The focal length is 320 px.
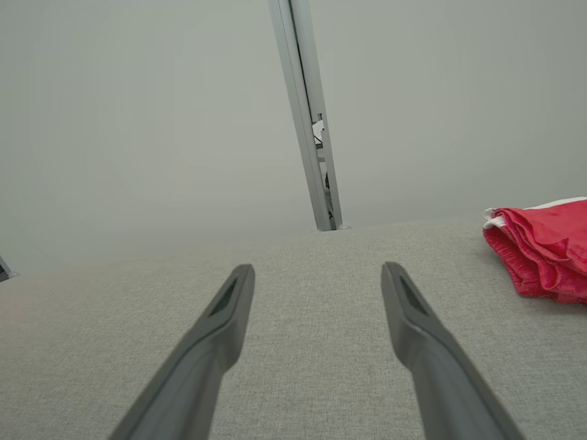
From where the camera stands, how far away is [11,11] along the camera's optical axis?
0.66 m

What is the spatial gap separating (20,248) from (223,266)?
2.841 feet

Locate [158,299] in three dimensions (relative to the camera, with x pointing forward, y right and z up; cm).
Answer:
(37.7, -15.8, -9.3)

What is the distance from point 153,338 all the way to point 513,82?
72.8 centimetres

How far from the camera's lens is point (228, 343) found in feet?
0.27

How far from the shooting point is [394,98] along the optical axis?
633 mm

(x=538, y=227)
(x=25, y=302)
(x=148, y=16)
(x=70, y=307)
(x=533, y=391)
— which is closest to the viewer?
(x=533, y=391)

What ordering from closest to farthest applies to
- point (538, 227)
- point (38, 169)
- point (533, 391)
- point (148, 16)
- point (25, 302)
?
point (533, 391) < point (538, 227) < point (25, 302) < point (148, 16) < point (38, 169)

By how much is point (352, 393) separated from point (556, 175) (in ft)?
2.30

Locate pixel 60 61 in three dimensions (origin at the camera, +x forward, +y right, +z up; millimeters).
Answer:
(697, -510, 347)

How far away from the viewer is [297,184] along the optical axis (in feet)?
2.43

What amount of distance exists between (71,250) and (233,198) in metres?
0.52

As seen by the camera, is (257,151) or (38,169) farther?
(38,169)

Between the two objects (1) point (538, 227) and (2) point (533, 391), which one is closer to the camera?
(2) point (533, 391)

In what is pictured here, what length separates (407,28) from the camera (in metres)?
0.58

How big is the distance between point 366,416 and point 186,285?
270 mm

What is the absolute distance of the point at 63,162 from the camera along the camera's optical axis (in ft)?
2.62

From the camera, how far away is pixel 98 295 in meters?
0.42

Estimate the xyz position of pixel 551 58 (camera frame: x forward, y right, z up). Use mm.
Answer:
(546, 483, 304)

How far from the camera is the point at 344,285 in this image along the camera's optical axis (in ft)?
1.06

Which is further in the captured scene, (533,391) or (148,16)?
(148,16)

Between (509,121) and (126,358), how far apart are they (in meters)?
0.74

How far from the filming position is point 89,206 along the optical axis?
841 mm
